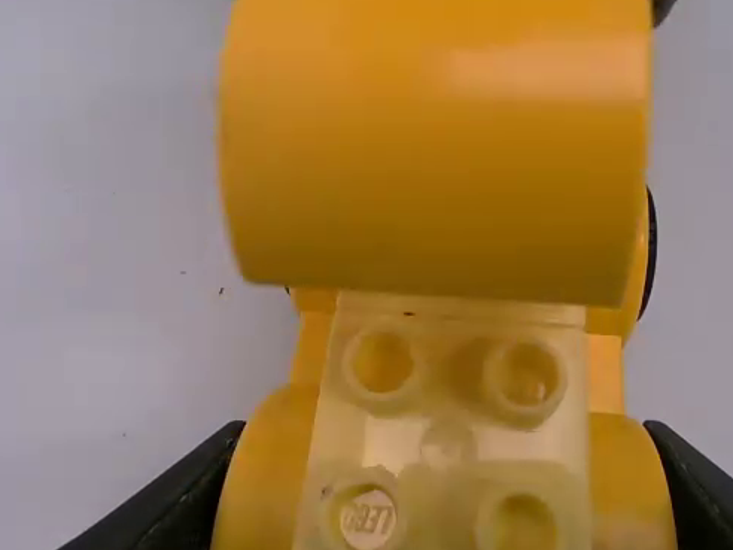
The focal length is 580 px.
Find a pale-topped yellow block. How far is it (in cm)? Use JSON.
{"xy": [443, 444], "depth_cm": 6.4}
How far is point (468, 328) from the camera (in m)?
0.068
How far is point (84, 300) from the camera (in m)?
0.117
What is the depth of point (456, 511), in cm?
6.1
